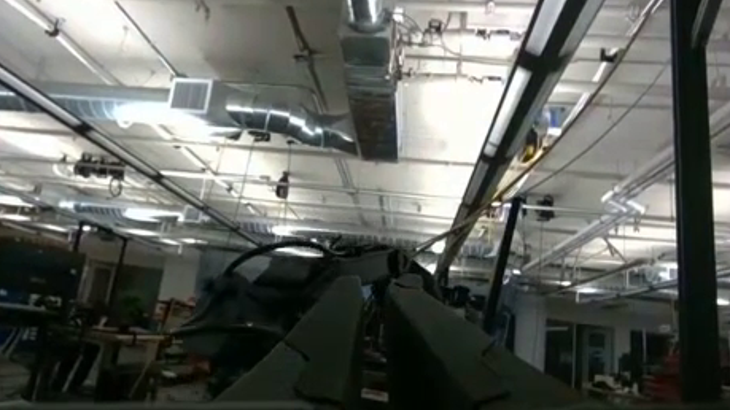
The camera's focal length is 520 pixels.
**How far away does the surface at 476,358 sit from the point where this was shot? In m, please.**
0.07

**Is the surface at 88,188 farther from the camera than the surface at 695,304, or is it the other way around?**
surface at 88,188

**Can you tell how far the surface at 648,337 is from the camera? In m, please.**
5.23

**Report the depth value at the surface at 75,42. In m, please.**
3.56

**Which is further into the scene, the surface at 559,358 or the surface at 425,310?**
surface at 559,358

